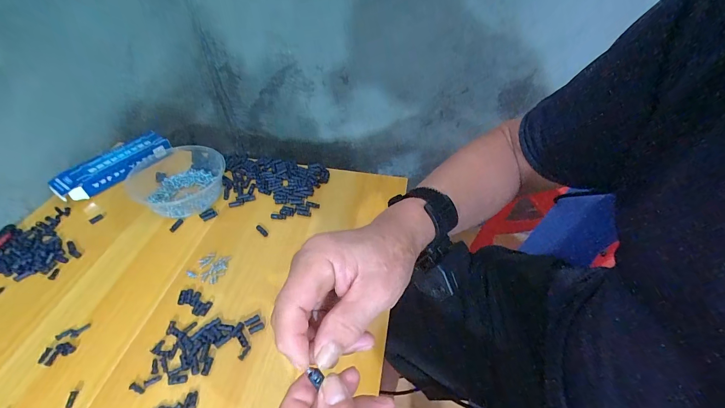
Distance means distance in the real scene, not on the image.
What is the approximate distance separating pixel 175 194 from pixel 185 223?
70 millimetres

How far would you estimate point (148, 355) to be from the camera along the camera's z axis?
14.50 inches

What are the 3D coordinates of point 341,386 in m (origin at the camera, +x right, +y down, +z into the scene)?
(-0.013, 0.111, 0.198)

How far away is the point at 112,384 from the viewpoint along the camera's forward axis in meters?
0.35

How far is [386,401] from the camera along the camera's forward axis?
0.679ft

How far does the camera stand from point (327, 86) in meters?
0.84

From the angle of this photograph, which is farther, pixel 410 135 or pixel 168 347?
pixel 410 135

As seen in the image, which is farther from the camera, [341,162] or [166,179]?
[341,162]

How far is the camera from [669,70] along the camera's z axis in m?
0.27

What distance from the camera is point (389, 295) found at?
0.21 meters

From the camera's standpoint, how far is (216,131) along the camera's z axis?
0.90m

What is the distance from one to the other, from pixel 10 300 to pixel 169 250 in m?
0.19

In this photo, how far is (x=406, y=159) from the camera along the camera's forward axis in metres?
1.04

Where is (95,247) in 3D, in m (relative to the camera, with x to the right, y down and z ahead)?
(-0.388, 0.062, 0.471)

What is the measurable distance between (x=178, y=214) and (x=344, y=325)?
0.40m

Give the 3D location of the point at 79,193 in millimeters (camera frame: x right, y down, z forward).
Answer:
(-449, -17, 516)

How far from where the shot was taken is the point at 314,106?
0.87 m

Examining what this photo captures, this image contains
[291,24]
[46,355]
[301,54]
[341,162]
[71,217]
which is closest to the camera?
[46,355]

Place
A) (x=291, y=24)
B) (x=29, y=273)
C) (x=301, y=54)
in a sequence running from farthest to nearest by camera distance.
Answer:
(x=301, y=54) > (x=291, y=24) > (x=29, y=273)

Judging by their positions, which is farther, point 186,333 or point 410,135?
point 410,135

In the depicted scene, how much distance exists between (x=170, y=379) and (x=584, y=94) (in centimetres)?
50.3

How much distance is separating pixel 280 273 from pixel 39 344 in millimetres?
278

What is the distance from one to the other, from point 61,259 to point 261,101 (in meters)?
0.59
